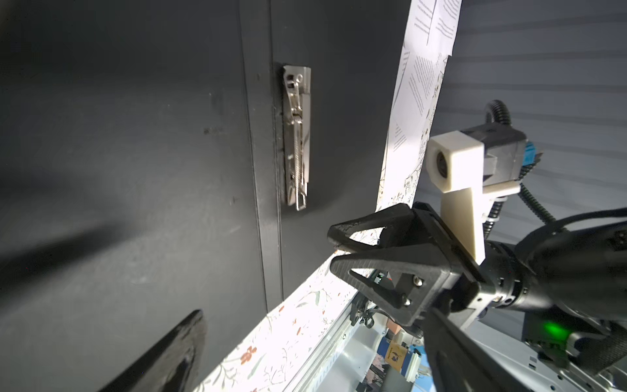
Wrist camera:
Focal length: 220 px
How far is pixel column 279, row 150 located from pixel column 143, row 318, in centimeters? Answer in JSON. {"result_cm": 12.7}
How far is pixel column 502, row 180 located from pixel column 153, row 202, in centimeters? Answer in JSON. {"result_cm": 20.0}
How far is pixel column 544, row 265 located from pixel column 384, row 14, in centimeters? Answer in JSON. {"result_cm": 26.5}
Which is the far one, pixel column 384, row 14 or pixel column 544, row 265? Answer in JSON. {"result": "pixel column 384, row 14"}
